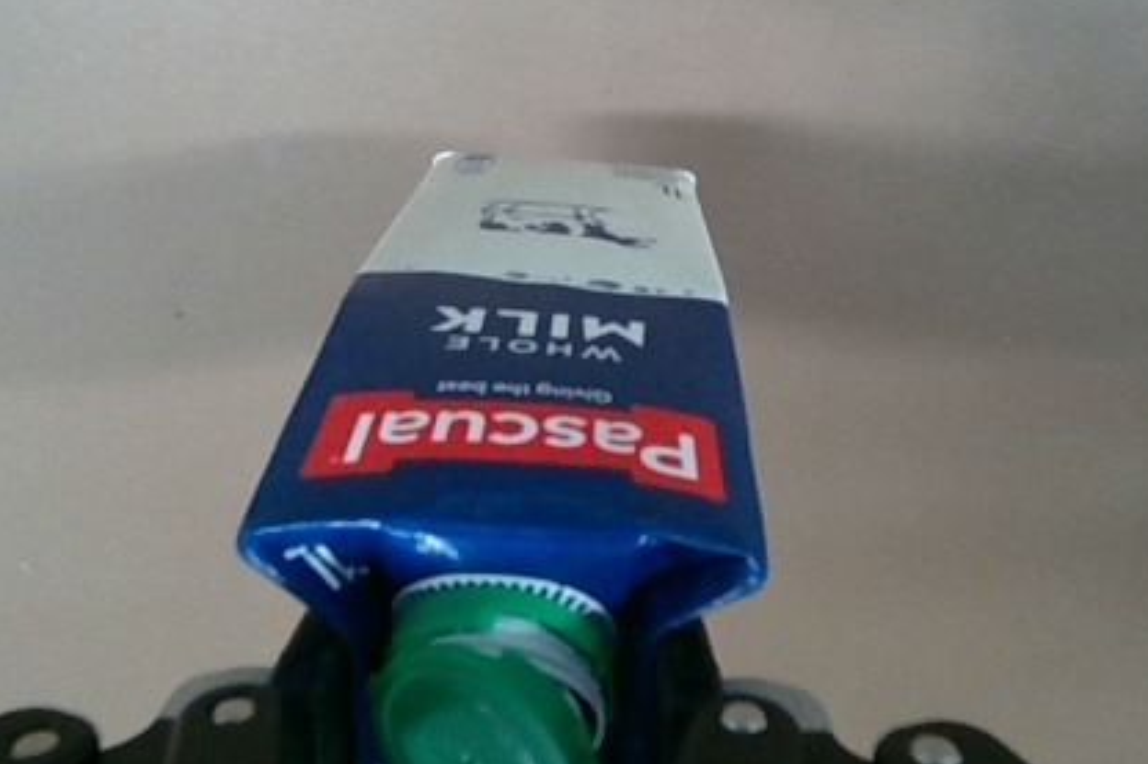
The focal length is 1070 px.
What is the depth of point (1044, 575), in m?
0.485
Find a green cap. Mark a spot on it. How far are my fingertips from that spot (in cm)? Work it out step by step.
Where the fingertips would meet: pixel (509, 664), depth ≈ 16.4 cm
Green cap: pixel (492, 748), depth ≈ 12.7 cm
Ahead = object depth - fingertip depth = 12.7 - 16.4 = -3.7 cm
Right of the fingertips ≈ 0.0 cm
Down from the fingertips ≈ -0.4 cm
Straight-line distance = √(ahead² + right² + down²) = √((-3.7)² + 0.0² + (-0.4)²) = 3.7 cm
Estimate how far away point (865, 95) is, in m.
0.422
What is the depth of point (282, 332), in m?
0.457
